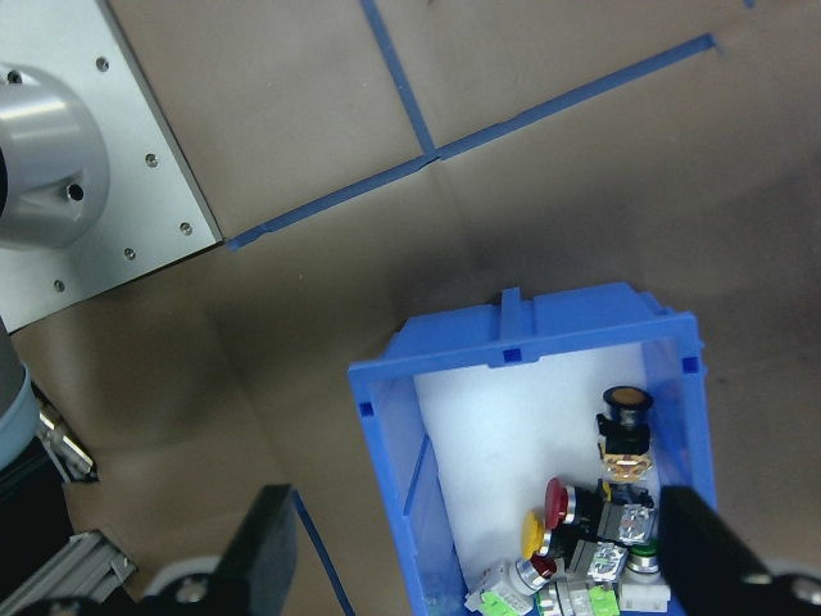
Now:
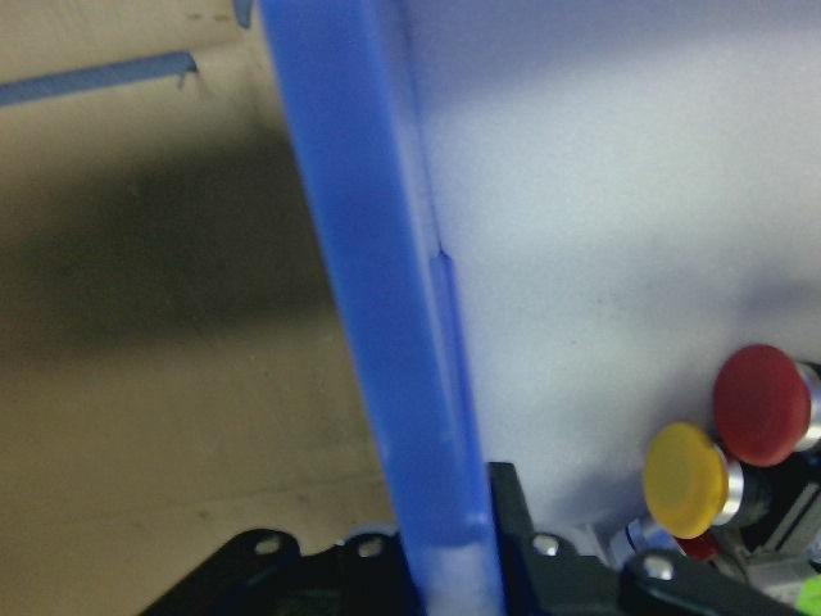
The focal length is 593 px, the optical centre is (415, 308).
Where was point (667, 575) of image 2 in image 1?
on the gripper
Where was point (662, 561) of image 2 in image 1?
on the gripper
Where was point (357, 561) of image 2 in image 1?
on the gripper
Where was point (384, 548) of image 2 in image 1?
on the gripper
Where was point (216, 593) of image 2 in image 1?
on the gripper
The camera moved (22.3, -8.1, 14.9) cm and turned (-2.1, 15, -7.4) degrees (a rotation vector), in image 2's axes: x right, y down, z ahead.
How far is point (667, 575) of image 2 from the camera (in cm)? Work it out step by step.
Same point in image 1: it moves with the camera, so can't triangulate
Estimated depth ≈ 10.2 cm
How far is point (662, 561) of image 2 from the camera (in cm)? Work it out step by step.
Same point in image 1: it moves with the camera, so can't triangulate
Estimated depth ≈ 10.5 cm
